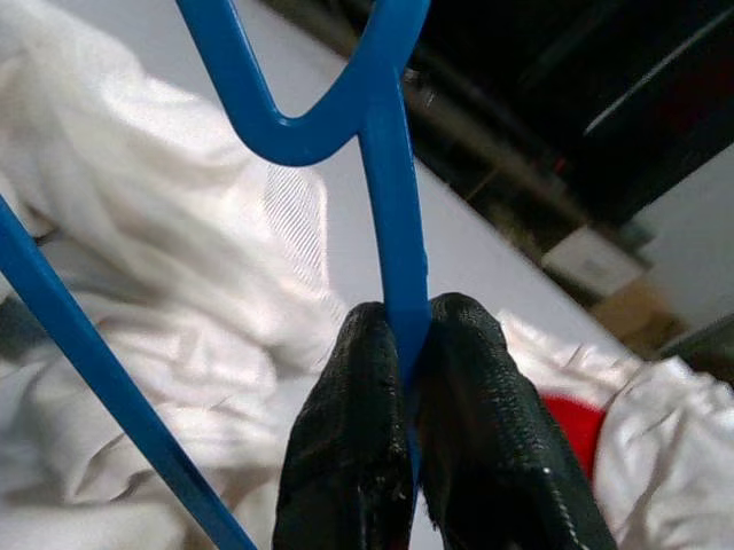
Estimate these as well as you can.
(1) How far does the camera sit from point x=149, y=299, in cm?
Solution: About 18.3cm.
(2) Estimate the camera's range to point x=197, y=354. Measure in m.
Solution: The camera is 0.177m from point x=197, y=354.
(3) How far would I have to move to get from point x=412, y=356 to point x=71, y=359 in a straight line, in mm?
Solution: Best guess: 71mm.
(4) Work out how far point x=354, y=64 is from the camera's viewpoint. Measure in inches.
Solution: Its depth is about 2.8in.
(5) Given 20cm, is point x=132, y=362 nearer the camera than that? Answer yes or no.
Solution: yes
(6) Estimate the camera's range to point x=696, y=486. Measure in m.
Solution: It's roughly 0.303m from the lens.
